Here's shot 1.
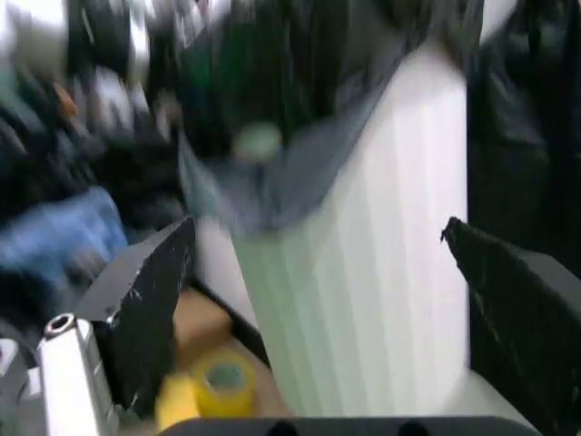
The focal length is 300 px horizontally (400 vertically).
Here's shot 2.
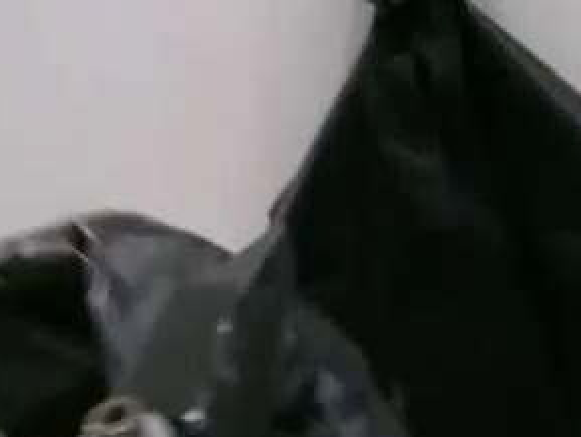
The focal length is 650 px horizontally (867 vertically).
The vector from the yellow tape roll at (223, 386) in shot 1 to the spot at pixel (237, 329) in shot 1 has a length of 6.8 inches.
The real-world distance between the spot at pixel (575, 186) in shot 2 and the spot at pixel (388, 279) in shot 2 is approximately 5.6 inches.
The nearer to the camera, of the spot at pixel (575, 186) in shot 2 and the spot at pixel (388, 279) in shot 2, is the spot at pixel (575, 186) in shot 2.
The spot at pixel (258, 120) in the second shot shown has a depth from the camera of 19.6 inches.
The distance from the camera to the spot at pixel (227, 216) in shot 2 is 20.7 inches.
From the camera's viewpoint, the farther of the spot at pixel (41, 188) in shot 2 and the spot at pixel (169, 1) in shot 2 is the spot at pixel (41, 188) in shot 2.
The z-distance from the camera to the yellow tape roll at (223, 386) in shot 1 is 24.0 inches.
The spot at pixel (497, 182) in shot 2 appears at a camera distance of 16.4 inches.
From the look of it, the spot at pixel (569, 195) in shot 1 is 12.5 inches from the camera.
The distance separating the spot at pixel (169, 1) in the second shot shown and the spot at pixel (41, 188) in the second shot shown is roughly 7.0 inches.
